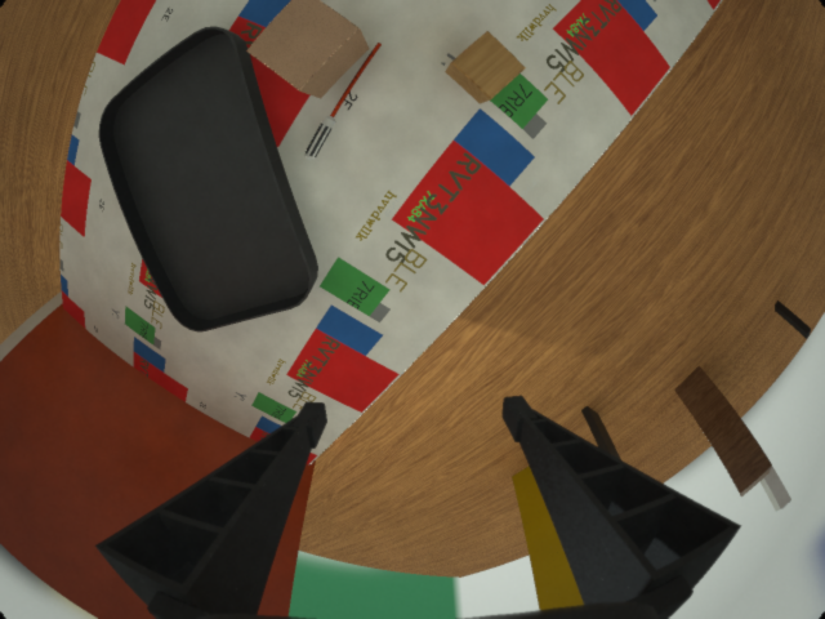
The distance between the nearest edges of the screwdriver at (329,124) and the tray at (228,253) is 3 centimetres.
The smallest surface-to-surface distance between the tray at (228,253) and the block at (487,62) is 18 centimetres.
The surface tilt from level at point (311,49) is 0 deg.
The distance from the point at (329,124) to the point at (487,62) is 15 centimetres.
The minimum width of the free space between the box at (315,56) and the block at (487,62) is 7 centimetres.
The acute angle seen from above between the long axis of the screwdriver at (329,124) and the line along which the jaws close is 56 deg.
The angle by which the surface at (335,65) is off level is 90 deg.
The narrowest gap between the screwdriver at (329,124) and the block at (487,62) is 6 centimetres.
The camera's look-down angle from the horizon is 59 deg.
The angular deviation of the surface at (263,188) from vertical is 90 deg.
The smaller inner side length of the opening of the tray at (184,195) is 22 centimetres.
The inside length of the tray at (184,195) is 32 centimetres.
